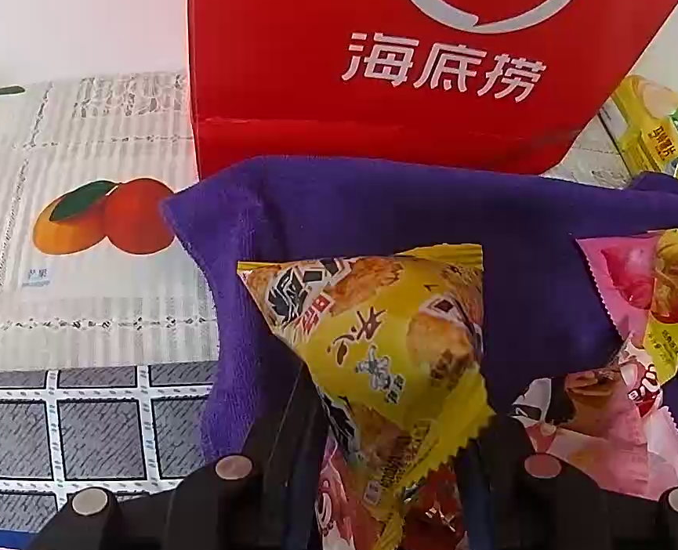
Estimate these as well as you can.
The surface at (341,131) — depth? Roughly 22.5 centimeters
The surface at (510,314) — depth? Roughly 23.7 centimeters
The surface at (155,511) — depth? Roughly 7.4 centimeters
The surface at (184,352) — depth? Roughly 20.4 centimeters
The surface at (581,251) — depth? Roughly 26.0 centimeters
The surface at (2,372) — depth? Roughly 17.5 centimeters
